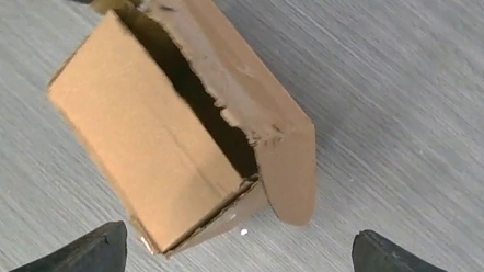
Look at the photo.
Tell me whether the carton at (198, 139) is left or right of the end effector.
Left

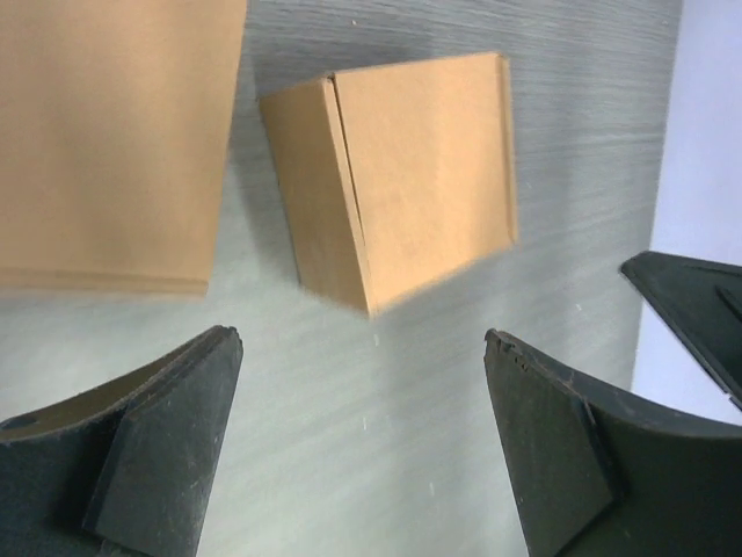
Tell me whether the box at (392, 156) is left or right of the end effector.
Right

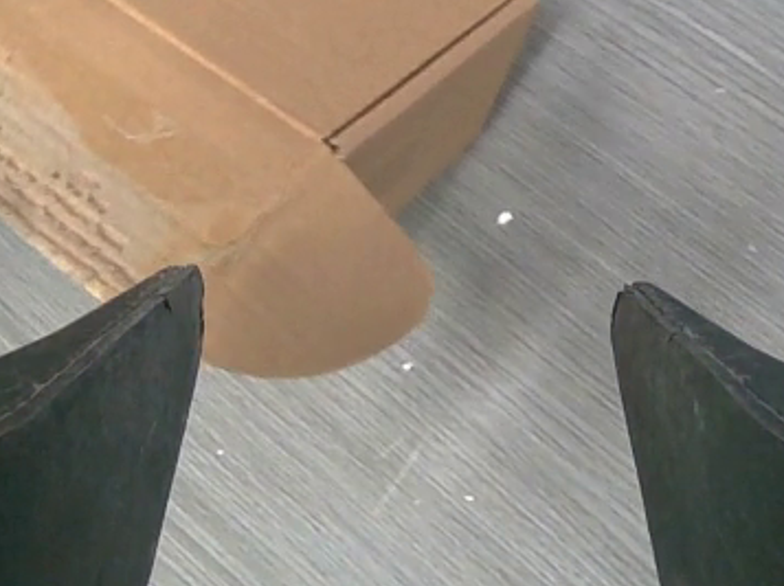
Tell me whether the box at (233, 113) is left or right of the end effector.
Left

